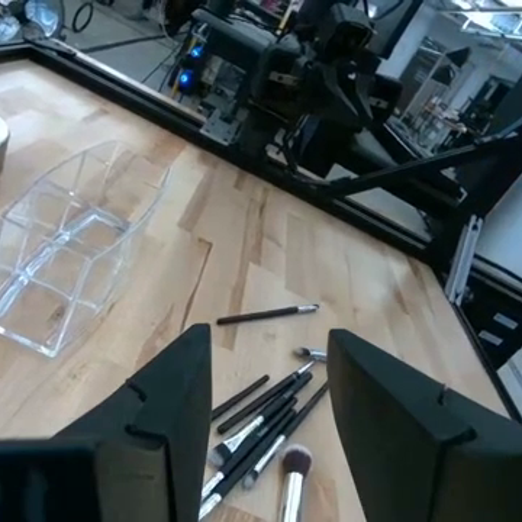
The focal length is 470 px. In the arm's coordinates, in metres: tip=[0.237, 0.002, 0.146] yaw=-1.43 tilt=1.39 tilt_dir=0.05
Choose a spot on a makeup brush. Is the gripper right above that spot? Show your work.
Makeup brush: pixel (297, 458)
Going straight down, the gripper lands: below the picture
Error right in the picture ~ 0.096 m
Error up in the picture ~ 0.089 m
Picture right, in the arm's axes = (cos(yaw), sin(yaw)) = (cos(-1.43), sin(-1.43)) = (0.140, -0.990)
Picture up, in the arm's axes = (-sin(yaw), cos(yaw)) = (0.990, 0.140)
Move = error right * picture right + error up * picture up = 0.096 * (0.140, -0.990) + 0.089 * (0.990, 0.140) = (0.102, -0.083) m
Target = tip + move = (0.237, 0.002) + (0.102, -0.083) = (0.339, -0.081) m
Distance to move = sqrt(0.102**2 + (-0.083)**2) = 0.132 m
Lined up (within 0.02 m)? 0.132 >= 0.02, so no
